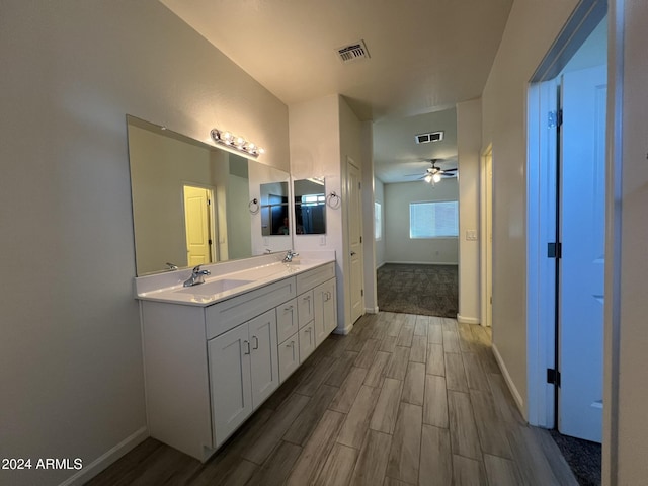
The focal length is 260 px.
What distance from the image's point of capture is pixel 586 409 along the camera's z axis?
1.45 metres

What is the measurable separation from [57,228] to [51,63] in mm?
752

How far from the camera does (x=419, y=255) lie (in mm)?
8383

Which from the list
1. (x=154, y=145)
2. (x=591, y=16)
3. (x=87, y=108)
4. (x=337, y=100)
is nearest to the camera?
(x=591, y=16)

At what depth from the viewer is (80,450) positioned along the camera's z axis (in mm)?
1286

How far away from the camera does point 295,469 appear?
1.34 m

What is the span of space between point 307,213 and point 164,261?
1.67m

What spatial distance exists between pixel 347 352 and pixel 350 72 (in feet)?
8.77

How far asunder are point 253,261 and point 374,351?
4.80ft

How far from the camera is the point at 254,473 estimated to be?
4.35 ft

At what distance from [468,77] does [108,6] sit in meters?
2.84

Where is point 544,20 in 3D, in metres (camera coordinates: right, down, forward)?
(1.06, -1.07, 1.28)

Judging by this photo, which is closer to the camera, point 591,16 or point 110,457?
point 591,16

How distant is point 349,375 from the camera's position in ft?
7.21

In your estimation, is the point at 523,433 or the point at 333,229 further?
the point at 333,229

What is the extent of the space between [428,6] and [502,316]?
2.32m

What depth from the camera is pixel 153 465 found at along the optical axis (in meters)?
1.38

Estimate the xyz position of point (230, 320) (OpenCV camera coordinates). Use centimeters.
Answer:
(-53, 43, 149)

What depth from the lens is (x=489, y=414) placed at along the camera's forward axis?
1687mm

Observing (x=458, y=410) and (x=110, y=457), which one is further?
(x=458, y=410)

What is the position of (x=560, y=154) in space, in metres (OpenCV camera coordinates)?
(1.28, -0.48, 1.43)

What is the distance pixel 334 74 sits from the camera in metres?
2.50

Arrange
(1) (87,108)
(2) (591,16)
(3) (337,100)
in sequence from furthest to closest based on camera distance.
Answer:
1. (3) (337,100)
2. (1) (87,108)
3. (2) (591,16)
